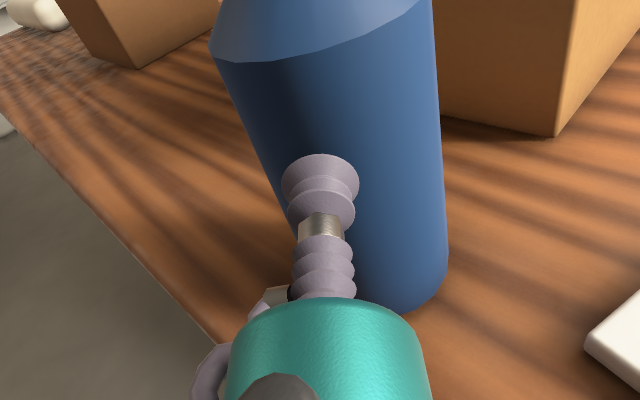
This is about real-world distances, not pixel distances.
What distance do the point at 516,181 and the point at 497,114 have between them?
70 mm

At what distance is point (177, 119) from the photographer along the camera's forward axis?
0.530 m

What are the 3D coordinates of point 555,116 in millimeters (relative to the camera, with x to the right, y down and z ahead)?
(179, -64, 298)

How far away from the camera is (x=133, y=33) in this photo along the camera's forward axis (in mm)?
705

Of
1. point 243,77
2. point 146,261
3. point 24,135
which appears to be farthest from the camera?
point 24,135

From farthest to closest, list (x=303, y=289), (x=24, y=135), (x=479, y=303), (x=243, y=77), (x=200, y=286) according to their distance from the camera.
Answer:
(x=24, y=135), (x=200, y=286), (x=479, y=303), (x=243, y=77), (x=303, y=289)

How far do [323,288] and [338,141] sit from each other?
0.229ft

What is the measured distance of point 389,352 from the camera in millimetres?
66

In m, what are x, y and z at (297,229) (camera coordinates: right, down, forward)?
(-0.007, 0.009, 0.117)

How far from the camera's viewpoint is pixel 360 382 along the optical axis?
0.060 m

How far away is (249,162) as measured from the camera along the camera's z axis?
15.97 inches

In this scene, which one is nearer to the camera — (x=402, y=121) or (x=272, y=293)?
(x=272, y=293)

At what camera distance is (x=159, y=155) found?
1.537 feet

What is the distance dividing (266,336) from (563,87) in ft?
0.988

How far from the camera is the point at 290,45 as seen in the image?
124mm

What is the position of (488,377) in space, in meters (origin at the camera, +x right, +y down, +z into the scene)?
(0.086, 0.091, 0.200)

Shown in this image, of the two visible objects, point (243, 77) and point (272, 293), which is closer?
point (272, 293)

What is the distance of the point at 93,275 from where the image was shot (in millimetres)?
1683

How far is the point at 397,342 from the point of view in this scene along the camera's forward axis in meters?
0.069

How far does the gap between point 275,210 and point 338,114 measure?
21.1cm

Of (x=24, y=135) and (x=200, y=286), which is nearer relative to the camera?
(x=200, y=286)

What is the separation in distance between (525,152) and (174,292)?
298 mm

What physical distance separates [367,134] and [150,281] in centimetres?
161.9
